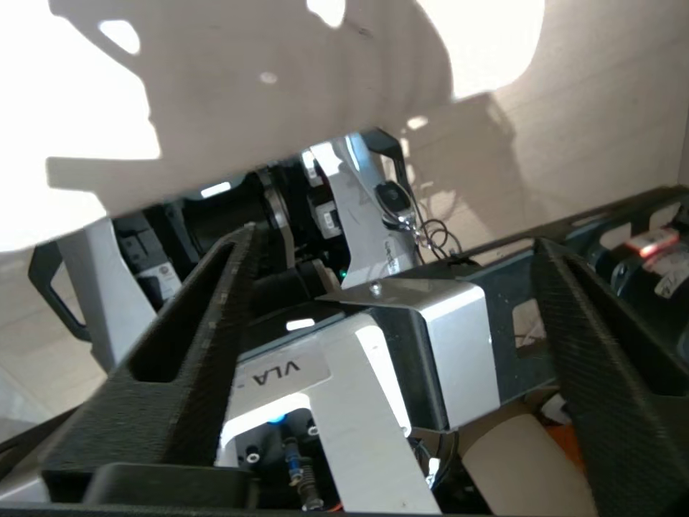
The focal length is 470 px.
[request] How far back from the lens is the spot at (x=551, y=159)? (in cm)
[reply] Its depth is about 107.0 centimetres.
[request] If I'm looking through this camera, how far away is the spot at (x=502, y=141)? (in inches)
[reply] The depth is 39.8 inches.
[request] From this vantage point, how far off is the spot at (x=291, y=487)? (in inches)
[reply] Somewhere near 14.2 inches.
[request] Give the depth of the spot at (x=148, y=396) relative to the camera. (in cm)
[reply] 7.7 centimetres.
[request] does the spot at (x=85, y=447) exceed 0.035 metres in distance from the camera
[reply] Yes.
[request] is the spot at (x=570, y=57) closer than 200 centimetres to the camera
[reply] Yes.
